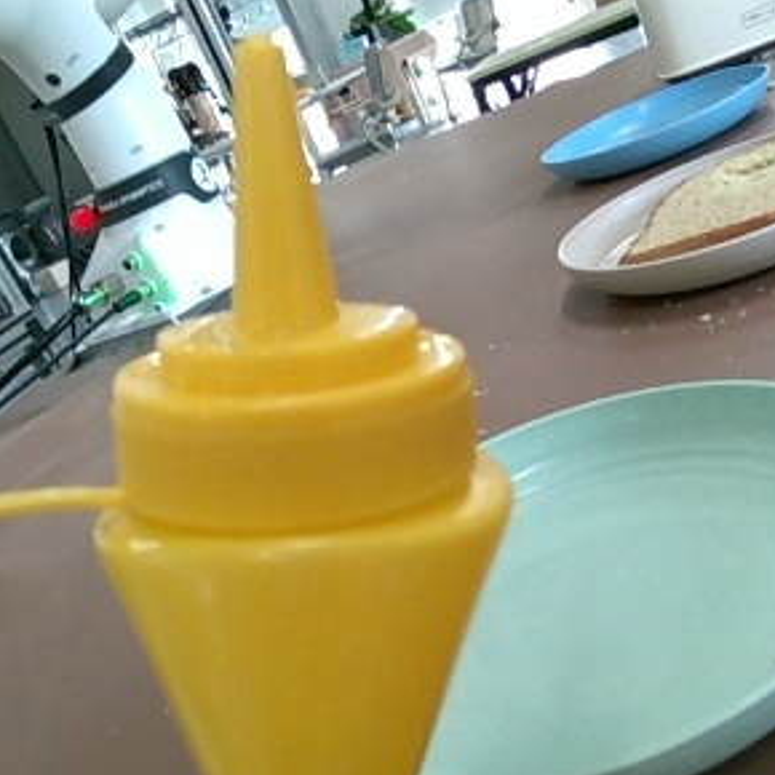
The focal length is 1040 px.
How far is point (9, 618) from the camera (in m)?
0.522
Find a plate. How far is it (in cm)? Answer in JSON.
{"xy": [706, 543], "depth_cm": 31.3}
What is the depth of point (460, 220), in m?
0.943
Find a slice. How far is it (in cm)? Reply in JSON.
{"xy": [765, 183], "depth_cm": 56.1}
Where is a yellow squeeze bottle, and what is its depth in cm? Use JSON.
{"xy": [297, 549], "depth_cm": 10.2}
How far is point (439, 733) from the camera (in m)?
0.288
